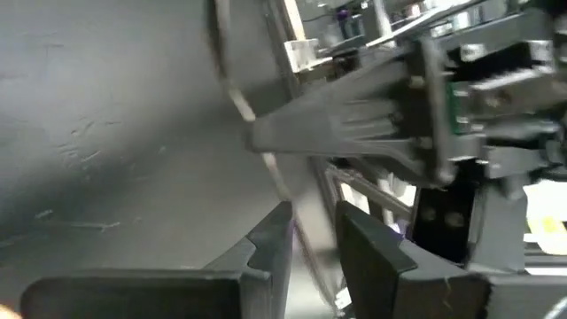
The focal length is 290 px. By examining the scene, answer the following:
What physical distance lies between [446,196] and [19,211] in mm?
222

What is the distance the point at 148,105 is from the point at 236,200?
131 mm

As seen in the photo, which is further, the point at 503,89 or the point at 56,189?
the point at 56,189

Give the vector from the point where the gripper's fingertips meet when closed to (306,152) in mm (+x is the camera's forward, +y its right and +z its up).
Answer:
(11, -2, 23)

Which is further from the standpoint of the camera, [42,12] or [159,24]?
[159,24]

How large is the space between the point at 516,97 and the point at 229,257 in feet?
0.368

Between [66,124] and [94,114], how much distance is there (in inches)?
0.77

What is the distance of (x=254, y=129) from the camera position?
119mm

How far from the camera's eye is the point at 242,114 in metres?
0.342

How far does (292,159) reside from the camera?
44.7 centimetres

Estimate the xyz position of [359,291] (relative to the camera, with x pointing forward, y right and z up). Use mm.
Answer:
(80, 20, -36)

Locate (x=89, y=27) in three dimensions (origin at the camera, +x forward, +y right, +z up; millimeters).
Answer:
(193, -134, 92)

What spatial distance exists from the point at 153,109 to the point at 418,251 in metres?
0.222

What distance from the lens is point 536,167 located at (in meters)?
0.131

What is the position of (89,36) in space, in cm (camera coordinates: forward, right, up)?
(19.2, -13.3, 8.5)

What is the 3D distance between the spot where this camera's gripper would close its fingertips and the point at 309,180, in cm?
38.2

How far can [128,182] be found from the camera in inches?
7.87

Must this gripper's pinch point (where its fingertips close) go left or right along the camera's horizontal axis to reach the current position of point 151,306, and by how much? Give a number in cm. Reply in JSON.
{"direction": "left", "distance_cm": 2.7}

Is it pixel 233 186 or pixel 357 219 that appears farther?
pixel 233 186

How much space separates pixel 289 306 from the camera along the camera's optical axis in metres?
0.366

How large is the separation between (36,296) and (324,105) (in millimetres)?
103

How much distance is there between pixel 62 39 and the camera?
0.580 feet

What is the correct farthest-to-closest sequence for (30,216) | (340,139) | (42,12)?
(42,12) > (30,216) > (340,139)

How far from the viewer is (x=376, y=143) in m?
0.118

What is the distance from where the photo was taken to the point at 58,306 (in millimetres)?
36

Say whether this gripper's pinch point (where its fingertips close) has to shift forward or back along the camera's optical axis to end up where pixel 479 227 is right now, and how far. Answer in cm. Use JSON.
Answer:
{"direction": "forward", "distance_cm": 3.0}

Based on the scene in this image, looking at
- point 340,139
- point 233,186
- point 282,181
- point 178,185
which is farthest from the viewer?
point 282,181
